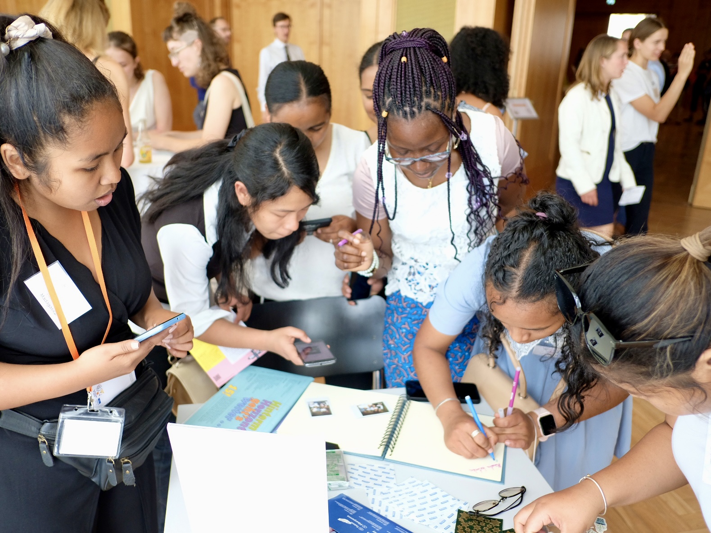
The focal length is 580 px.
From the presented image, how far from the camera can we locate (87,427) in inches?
41.1

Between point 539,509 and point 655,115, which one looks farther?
point 655,115

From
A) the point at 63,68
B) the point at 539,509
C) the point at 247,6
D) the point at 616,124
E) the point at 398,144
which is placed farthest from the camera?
the point at 247,6

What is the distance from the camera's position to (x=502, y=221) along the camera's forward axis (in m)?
1.87

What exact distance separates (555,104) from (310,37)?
2786 millimetres

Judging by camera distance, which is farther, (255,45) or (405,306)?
(255,45)

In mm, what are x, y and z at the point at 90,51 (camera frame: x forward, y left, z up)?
(2699, 1241, 1008)

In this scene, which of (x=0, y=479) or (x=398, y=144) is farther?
(x=398, y=144)

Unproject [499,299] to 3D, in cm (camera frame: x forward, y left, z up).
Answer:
(135, -33, -8)

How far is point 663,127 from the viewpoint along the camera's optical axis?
37.2 feet

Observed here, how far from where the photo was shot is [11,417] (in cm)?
101

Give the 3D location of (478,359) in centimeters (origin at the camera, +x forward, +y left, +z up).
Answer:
(162, -34, -26)

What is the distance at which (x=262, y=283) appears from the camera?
6.55 ft

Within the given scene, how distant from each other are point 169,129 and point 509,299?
11.5ft

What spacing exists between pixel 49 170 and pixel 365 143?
1501 millimetres

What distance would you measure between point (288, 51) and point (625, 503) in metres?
5.84

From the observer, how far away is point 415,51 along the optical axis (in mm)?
1582

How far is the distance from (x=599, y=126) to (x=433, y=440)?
9.00ft

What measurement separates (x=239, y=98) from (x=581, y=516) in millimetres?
2727

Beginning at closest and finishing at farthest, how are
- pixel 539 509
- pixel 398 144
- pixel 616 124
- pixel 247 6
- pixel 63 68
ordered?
pixel 63 68, pixel 539 509, pixel 398 144, pixel 616 124, pixel 247 6

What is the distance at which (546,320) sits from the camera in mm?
1337

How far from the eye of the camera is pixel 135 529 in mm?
1256

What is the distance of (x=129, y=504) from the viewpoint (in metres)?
1.24
